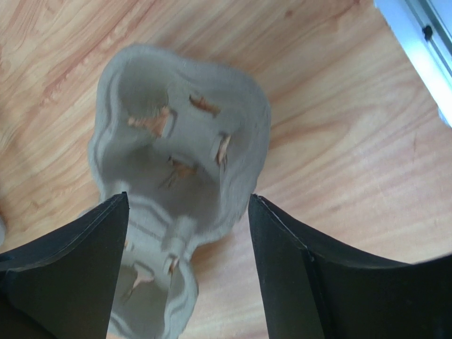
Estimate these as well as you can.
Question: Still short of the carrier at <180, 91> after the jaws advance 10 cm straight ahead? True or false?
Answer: false

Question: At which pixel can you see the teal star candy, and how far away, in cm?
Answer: I can't answer that: there isn't a teal star candy in the photo.

